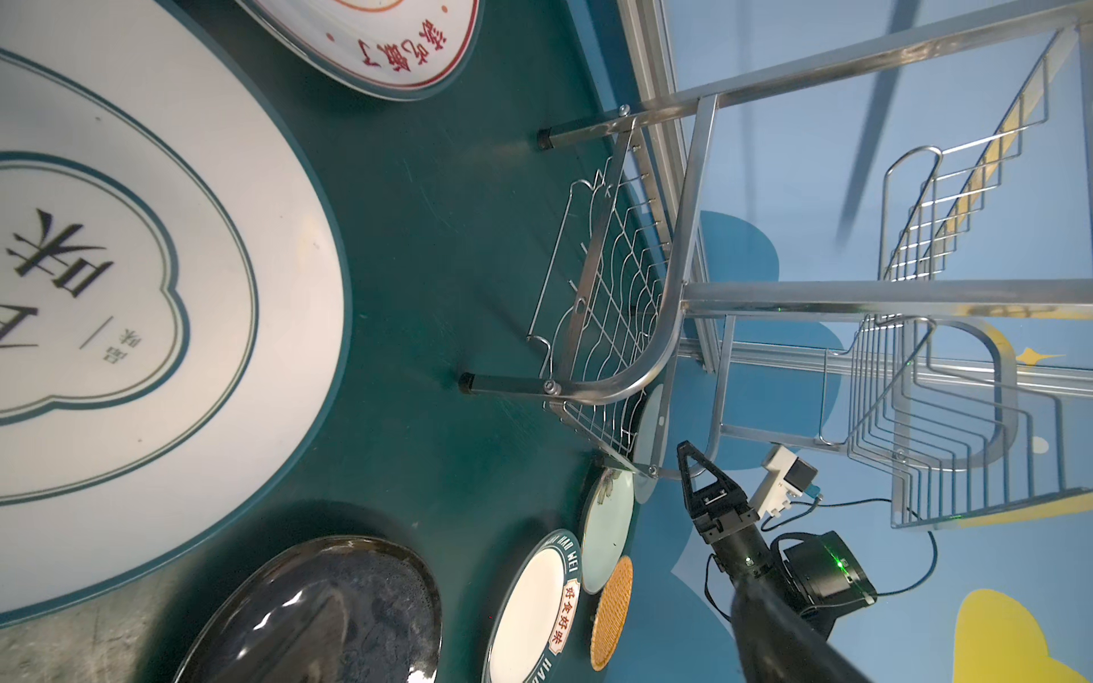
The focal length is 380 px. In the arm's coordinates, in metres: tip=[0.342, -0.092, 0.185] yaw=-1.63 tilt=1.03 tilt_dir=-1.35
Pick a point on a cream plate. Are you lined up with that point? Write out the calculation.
Cream plate: at (172, 292)
Spot straight below the gripper: (252, 448)
Error right in the image ≈ -0.016 m
Error up in the image ≈ 0.066 m
Image right, in the arm's axes = (cos(yaw), sin(yaw)) = (cos(-1.63), sin(-1.63)) = (-0.059, -0.998)
Image up, in the arm's axes = (-sin(yaw), cos(yaw)) = (0.998, -0.059)
Move = error right * image right + error up * image up = -0.016 * (-0.059, -0.998) + 0.066 * (0.998, -0.059) = (0.067, 0.012) m
Goal = tip + move = (0.342, -0.092) + (0.067, 0.012) = (0.409, -0.080) m
Length of the move = sqrt(0.067^2 + 0.012^2) = 0.068 m
Lined up (within 0.02 m)? 0.068 >= 0.02, so no
